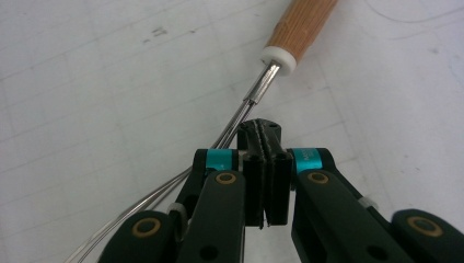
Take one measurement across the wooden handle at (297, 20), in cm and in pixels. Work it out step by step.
Real size ~ 1.9 cm
Endpoints: (284, 13), (317, 32)
Size in the image = sqrt((317 - 284)**2 + (32 - 13)**2) = 38 px
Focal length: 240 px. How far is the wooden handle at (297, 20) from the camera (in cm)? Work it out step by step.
Distance = focal length * real size / size in the image = 240 * 1.9 / 38 = 12.0 cm
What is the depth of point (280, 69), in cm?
12.0
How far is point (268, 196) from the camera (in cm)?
7.7
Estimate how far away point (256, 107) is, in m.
0.13
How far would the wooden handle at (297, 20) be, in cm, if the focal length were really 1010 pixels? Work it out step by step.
Distance = focal length * real size / size in the image = 1010 * 1.9 / 38 = 50.5 cm
